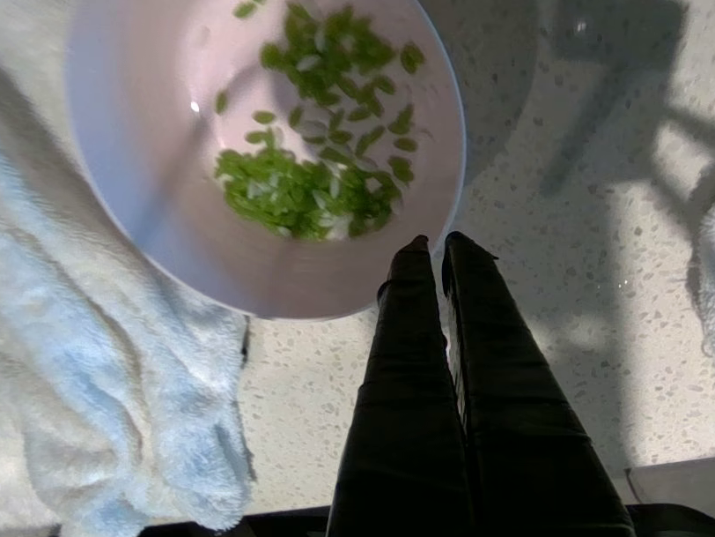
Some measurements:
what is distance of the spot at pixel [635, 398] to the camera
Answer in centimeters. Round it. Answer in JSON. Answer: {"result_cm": 22}
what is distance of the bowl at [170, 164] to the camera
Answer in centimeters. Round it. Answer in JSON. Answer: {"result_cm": 20}
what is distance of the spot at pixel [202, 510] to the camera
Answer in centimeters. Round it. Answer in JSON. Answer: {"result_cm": 27}
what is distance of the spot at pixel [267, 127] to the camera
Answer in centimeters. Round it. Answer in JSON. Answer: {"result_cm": 20}
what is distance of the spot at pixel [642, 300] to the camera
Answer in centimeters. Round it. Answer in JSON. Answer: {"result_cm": 20}
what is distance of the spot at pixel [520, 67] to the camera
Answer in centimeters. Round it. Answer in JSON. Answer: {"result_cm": 17}
